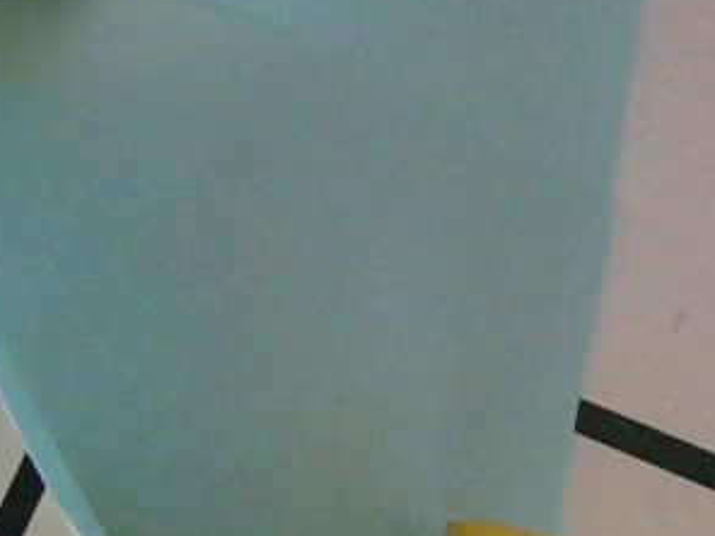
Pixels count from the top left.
Q1. What is the depth value of the paper at pixel (320, 245)? Tell me briefly.
A1. Looks like 11.1 cm.

Q2. What is the true 3D distance from the spot at pixel (64, 32) to the paper at pixel (320, 245)? Tell me briefly.
A2. That's roughly 4.2 cm.

Q3. If I'm looking through this camera, how far away is the spot at pixel (486, 360)? Tell me briefly.
A3. The depth is 11.2 cm.

Q4. What's the depth of the spot at pixel (566, 298) in this frame? Tell me briefly.
A4. It's 11.5 cm away.

Q5. How far is the spot at pixel (370, 107) from where the picture was taken? Tell me briefly.
A5. That's 11.6 cm.

